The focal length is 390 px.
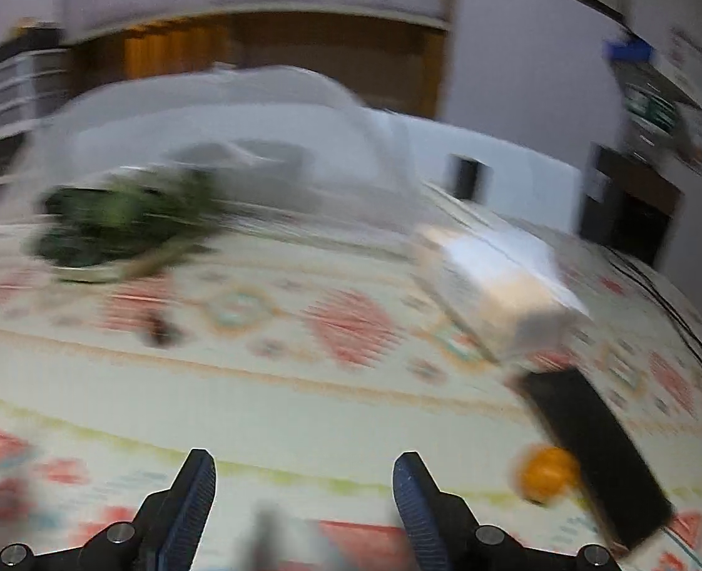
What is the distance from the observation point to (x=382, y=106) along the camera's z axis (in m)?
1.392

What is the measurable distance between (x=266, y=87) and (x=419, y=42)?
1093mm

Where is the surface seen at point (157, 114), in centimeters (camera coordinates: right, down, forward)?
(-27.0, -26.7, 48.0)

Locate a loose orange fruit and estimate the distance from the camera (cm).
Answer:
[547, 474], 17.0 cm

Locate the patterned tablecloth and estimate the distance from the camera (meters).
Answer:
(309, 377), 0.246 meters

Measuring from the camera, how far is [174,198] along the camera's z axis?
0.355m

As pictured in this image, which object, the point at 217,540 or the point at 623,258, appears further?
the point at 623,258

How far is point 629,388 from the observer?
288 millimetres

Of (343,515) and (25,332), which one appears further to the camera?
(25,332)

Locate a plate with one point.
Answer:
(89,273)

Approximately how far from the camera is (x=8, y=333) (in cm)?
23.5

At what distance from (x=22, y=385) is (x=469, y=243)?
0.381 metres

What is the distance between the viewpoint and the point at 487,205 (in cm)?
87.7

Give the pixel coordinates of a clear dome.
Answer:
(246,114)

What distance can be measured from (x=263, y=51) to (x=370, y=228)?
1.268 metres

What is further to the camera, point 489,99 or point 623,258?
point 489,99

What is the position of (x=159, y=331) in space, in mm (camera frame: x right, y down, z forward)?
(-145, 31, 265)

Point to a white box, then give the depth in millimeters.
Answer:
[497, 283], 283 millimeters

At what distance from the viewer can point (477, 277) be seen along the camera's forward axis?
0.970ft

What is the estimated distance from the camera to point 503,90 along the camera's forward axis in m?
1.224

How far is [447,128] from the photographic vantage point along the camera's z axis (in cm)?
83.6

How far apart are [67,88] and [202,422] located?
1758 millimetres
